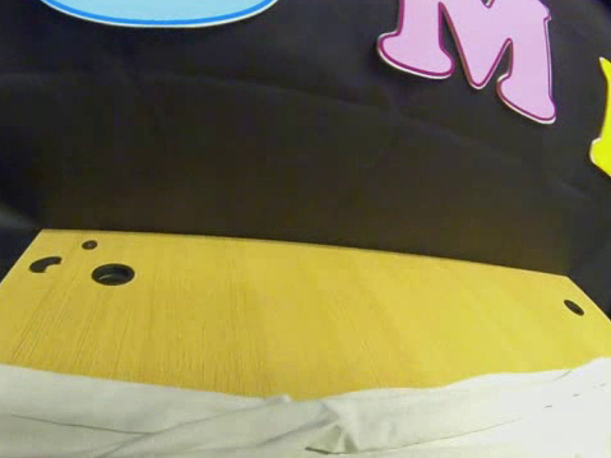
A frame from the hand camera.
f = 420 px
(1) Point column 383, row 439 nearer to the lens than the bench near column 318, row 287? True or false?
Solution: true
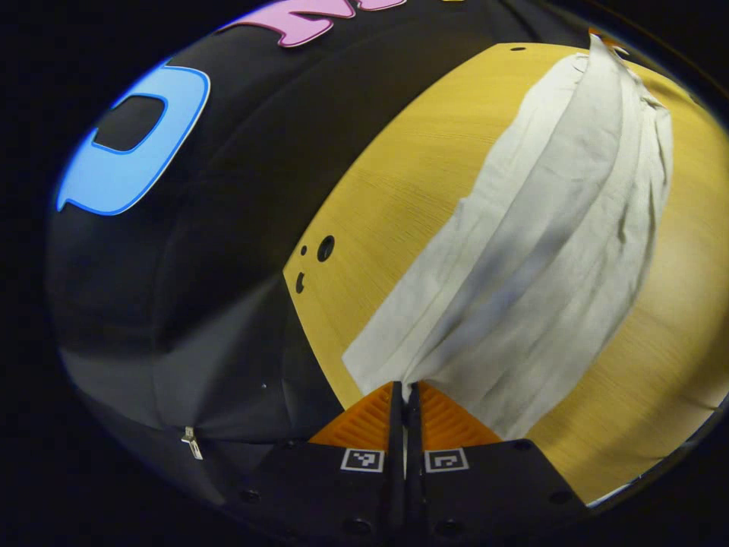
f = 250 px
(2) The trousers near column 551, row 250 nearer to the lens than the table near column 392, row 197? True or false?
Solution: true
